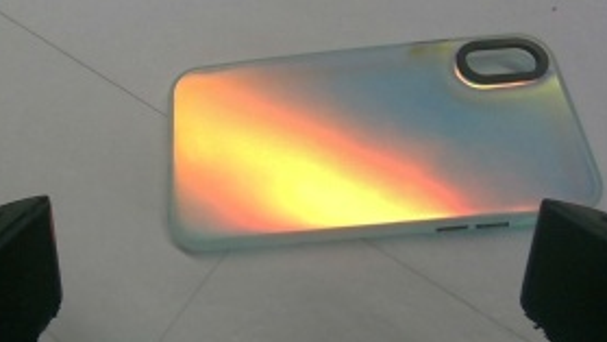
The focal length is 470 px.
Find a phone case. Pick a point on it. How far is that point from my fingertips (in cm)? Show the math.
Where the fingertips would meet: at (282, 216), depth ≈ 11.2 cm
Phone case: at (386, 140), depth ≈ 18.1 cm
Ahead = object depth - fingertip depth = 18.1 - 11.2 = 6.9 cm
Right of the fingertips ≈ 4.5 cm
Down from the fingertips ≈ -2.5 cm
Total distance = sqrt(ahead^2 + right^2 + down^2) = sqrt(6.9^2 + 4.5^2 + (-2.5)^2) = 8.6 cm
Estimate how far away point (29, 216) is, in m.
0.082
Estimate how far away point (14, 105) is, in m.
0.210
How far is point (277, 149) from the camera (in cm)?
18.4
